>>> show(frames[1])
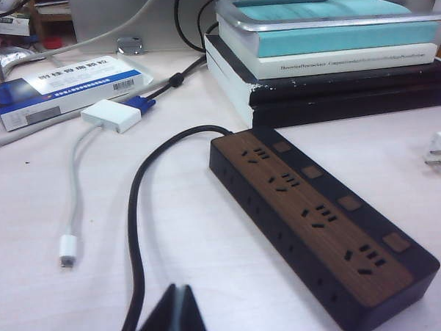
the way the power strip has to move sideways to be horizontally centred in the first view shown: left.
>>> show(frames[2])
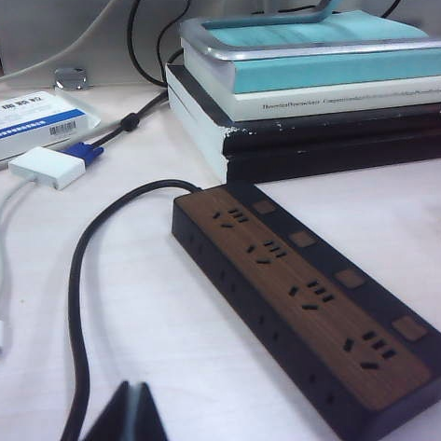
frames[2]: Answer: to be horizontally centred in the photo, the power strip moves left.
